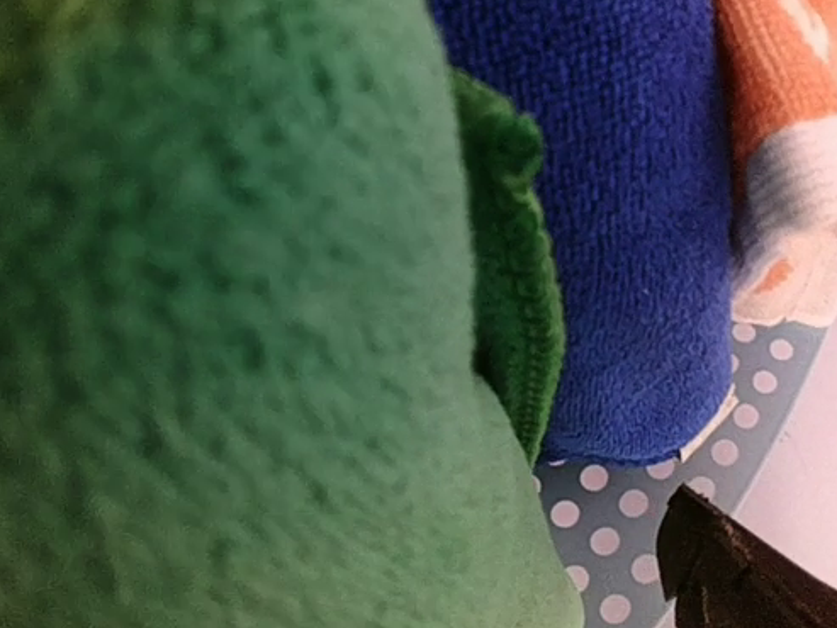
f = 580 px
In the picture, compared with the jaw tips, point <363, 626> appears lower.
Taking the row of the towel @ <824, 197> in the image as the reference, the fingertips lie below it.
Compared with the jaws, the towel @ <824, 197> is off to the right.
